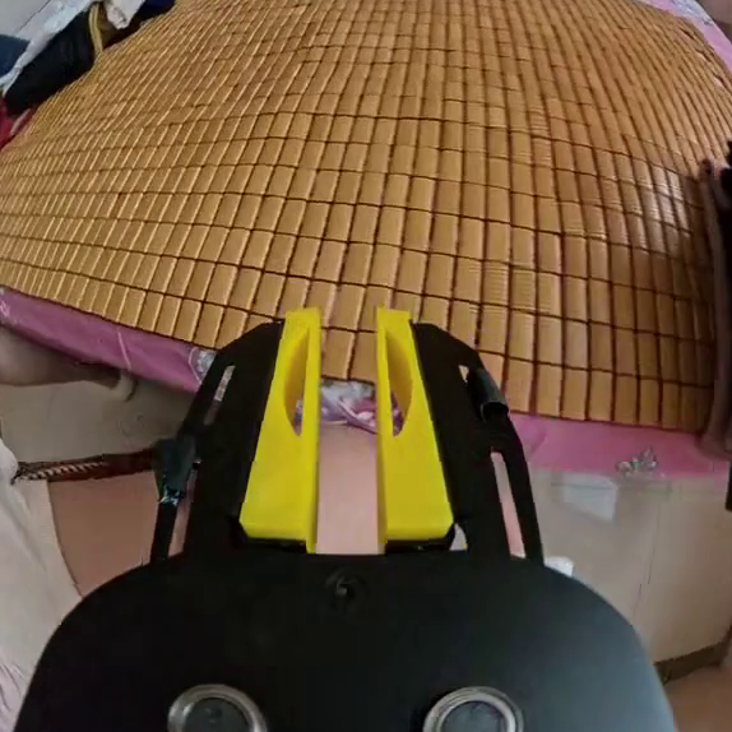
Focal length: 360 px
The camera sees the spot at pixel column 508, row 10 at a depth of 34.7 centimetres.
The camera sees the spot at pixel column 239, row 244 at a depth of 30.5 centimetres.
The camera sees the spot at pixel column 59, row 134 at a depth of 39.4 centimetres.
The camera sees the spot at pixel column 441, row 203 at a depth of 29.3 centimetres.
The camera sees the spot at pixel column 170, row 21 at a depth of 44.4 centimetres.
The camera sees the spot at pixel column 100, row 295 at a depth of 31.2 centimetres.
